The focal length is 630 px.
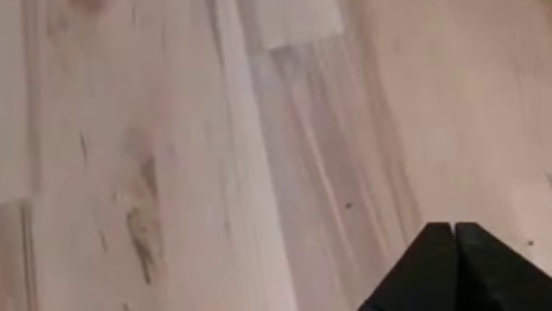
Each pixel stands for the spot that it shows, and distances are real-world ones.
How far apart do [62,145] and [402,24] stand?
0.490 ft

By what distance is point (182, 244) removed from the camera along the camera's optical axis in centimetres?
24.6

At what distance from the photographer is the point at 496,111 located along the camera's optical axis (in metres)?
0.24

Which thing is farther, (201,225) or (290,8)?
(290,8)

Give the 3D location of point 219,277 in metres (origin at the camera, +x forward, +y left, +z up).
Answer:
(0.238, 0.019, -0.044)

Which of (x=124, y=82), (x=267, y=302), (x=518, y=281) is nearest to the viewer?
(x=518, y=281)

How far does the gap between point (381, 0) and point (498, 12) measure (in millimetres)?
53

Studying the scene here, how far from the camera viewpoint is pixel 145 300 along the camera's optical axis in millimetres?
239

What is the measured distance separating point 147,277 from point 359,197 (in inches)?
3.26

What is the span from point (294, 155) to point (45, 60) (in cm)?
12.0

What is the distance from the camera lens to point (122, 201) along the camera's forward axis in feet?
0.84

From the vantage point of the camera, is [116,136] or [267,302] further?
[116,136]

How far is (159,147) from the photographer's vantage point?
265 millimetres

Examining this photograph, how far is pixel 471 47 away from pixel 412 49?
26 millimetres

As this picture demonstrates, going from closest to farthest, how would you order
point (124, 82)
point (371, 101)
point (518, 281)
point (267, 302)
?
point (518, 281) → point (267, 302) → point (371, 101) → point (124, 82)

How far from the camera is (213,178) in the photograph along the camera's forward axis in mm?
254

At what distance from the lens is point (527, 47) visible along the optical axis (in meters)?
0.25

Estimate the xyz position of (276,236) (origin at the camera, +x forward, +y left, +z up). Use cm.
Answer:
(24.0, -0.1, -3.0)

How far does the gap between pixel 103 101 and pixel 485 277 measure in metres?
0.23

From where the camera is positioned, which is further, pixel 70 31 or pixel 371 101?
pixel 70 31

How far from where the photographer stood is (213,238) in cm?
24.4

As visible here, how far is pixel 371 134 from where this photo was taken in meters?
0.25

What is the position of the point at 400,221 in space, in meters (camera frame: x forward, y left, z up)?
(0.233, -0.047, -0.025)
